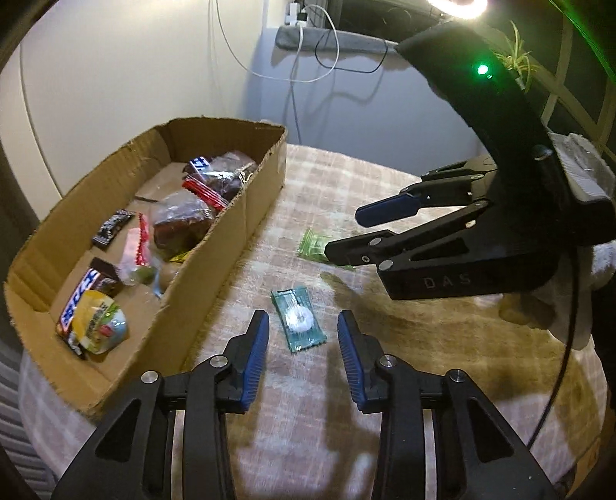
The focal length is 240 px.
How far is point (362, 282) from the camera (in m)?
0.178
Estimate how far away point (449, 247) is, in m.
0.084
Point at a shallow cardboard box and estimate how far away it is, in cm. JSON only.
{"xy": [168, 339], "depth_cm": 9.5}
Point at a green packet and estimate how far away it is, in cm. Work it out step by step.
Location: (302, 330)
Opposite edges: (282, 322), (313, 311)
Size in the image = sqrt((313 - 282)^2 + (322 - 311)^2) = 33 px
True size: about 2.2 cm
Distance from the camera = focal length * true size / size in the image = 240 * 2.2 / 33 = 16.0 cm
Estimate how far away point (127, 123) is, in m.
0.210
